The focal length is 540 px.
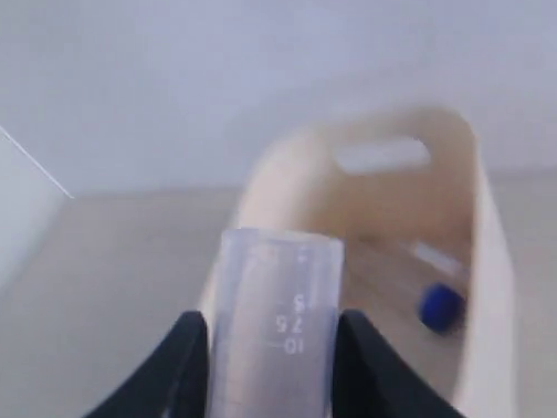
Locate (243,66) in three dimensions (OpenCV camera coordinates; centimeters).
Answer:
(-3.3, -13.5, 51.7)

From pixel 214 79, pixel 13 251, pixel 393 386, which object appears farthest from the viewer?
pixel 13 251

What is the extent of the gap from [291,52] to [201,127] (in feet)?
0.56

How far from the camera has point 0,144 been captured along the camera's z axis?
77.6 centimetres

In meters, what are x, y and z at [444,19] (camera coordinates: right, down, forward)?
(0.125, -0.142, 0.410)

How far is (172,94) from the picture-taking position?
0.58m

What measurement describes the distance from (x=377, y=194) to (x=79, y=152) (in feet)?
1.49

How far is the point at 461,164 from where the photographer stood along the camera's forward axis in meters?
0.40

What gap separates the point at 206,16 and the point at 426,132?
221 mm

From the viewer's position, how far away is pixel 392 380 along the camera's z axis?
0.09 meters

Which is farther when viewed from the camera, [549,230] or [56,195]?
[56,195]

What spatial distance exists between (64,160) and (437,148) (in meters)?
0.57

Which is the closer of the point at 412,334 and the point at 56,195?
the point at 412,334

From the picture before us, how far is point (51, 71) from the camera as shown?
0.62 meters

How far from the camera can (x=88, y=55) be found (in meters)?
0.58

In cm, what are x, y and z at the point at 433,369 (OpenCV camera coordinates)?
(11.7, 12.1, 41.6)

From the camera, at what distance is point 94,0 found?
1.672ft

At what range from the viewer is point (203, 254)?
648mm

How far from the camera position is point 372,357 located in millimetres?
93

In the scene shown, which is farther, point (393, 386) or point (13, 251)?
point (13, 251)

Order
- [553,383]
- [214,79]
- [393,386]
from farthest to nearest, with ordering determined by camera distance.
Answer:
[214,79] → [553,383] → [393,386]

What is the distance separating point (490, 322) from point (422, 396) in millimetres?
273
